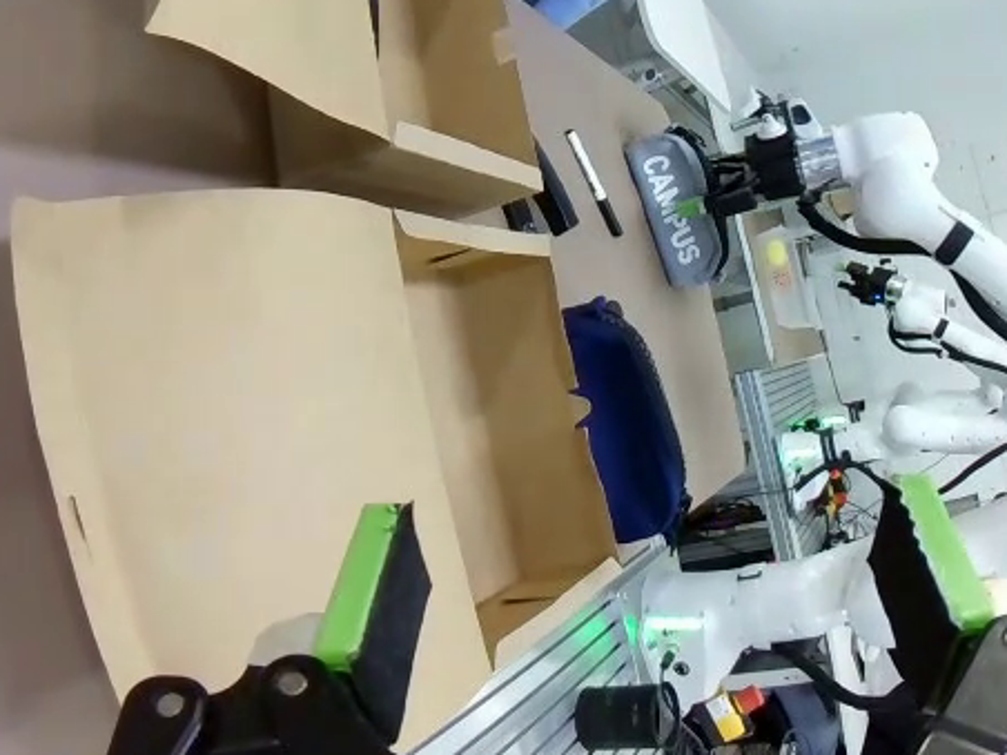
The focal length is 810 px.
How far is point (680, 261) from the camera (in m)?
1.077
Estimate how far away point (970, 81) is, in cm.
311.7
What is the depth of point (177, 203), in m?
0.284
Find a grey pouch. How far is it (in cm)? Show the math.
Position in the image: (667, 168)
Edge pixels: (655, 137), (705, 282)
Span in pixels = √((705 - 655)² + (282 - 137)²) = 153 px
Actual span ≈ 20.8 cm
Distance = focal length × actual span / span in pixels = 810 × 20.8 / 153 = 110.1 cm
